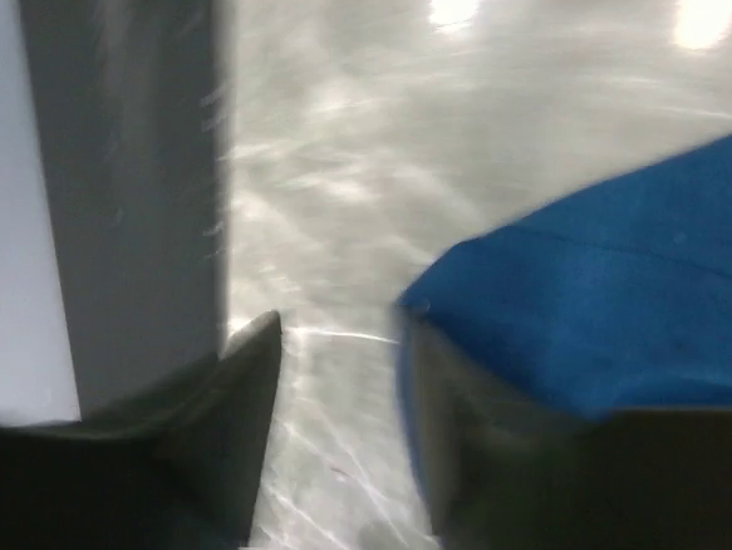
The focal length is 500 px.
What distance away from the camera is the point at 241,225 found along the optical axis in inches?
9.40

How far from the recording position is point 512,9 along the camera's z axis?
0.540ft

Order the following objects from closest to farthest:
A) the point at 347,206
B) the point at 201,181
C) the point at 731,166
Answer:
the point at 731,166 < the point at 347,206 < the point at 201,181

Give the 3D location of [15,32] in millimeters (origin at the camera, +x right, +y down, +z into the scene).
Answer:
(-180, -125, 246)

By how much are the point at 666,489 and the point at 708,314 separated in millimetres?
156

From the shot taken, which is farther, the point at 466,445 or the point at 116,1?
the point at 116,1

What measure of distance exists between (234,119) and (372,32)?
0.245 feet

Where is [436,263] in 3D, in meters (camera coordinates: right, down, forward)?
(0.029, -0.005, 0.207)

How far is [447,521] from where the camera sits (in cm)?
9.3

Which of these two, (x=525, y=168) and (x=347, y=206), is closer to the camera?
(x=525, y=168)

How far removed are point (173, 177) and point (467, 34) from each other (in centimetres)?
15.3

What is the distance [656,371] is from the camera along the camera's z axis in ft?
0.549

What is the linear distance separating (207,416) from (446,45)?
0.152 m

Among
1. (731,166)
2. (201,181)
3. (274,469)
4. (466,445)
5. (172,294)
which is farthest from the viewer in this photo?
(274,469)

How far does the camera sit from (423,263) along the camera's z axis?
209 millimetres

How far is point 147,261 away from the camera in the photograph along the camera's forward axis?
0.877 feet

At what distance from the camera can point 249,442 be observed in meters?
0.113

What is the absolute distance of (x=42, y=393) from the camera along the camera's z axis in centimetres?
35.3

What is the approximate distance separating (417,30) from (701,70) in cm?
9.3

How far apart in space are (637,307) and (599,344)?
0.019m

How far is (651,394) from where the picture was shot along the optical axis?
170mm

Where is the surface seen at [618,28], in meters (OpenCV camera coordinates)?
(0.081, -0.079, 0.155)

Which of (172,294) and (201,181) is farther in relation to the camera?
(172,294)
